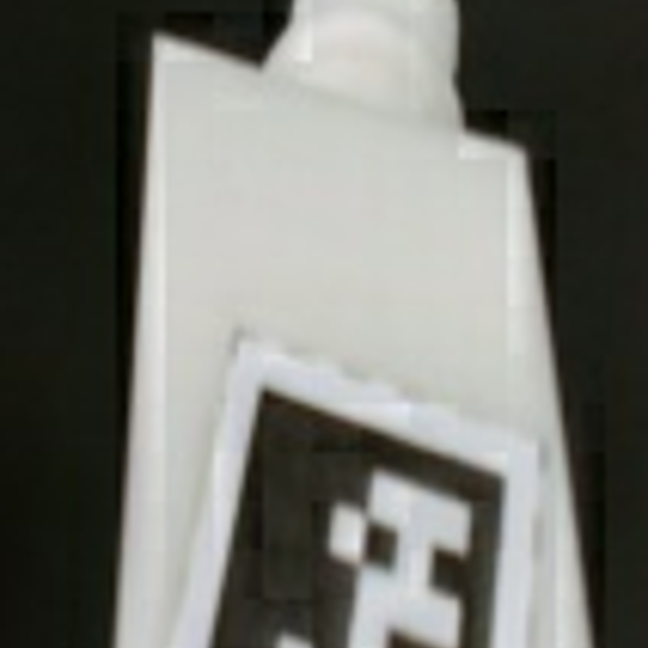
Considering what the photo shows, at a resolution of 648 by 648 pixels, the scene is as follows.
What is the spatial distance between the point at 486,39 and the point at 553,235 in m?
0.02

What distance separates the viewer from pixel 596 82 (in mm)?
148

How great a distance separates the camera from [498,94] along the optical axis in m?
0.15

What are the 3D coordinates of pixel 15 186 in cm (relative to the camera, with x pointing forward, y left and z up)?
(13.4, 4.3, 1.1)

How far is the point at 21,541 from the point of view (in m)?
0.11

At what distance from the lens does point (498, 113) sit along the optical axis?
0.14m

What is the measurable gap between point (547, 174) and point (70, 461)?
70 millimetres

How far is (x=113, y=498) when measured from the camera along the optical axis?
0.12m

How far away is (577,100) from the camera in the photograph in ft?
0.48

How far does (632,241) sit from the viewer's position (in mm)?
136

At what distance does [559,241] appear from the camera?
135 millimetres

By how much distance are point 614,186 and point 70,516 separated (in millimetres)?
80

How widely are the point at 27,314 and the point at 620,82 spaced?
0.09 m

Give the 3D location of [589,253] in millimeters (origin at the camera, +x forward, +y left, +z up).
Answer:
(134, -36, 5)
